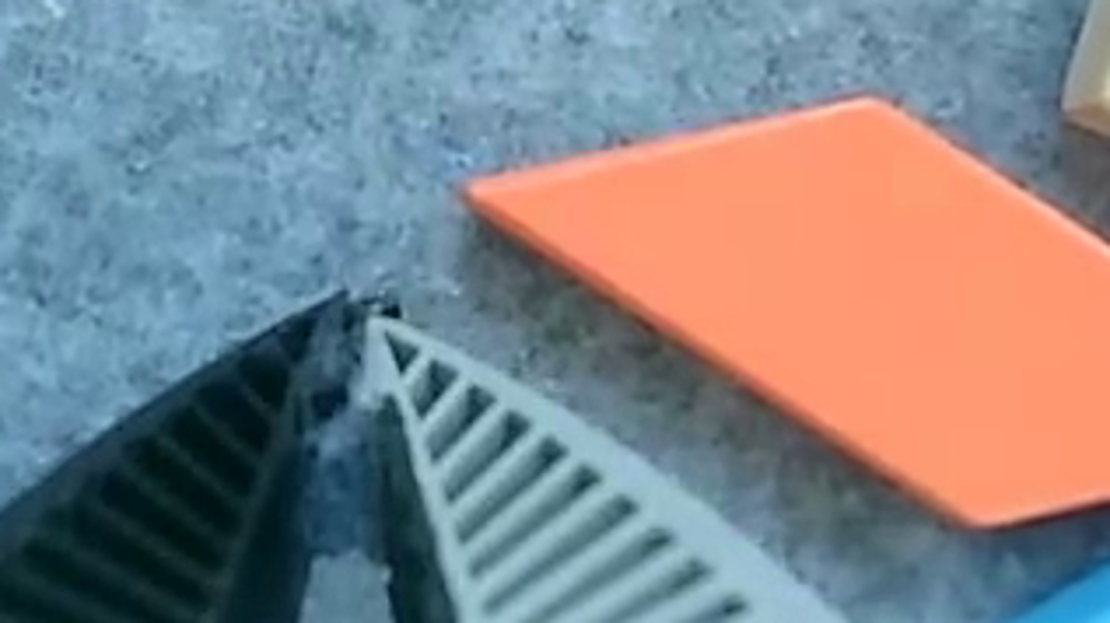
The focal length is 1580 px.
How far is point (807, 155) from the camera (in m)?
0.12
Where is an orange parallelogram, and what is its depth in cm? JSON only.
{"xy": [898, 309], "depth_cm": 12.4}
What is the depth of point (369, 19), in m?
0.13
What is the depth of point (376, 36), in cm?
13.4
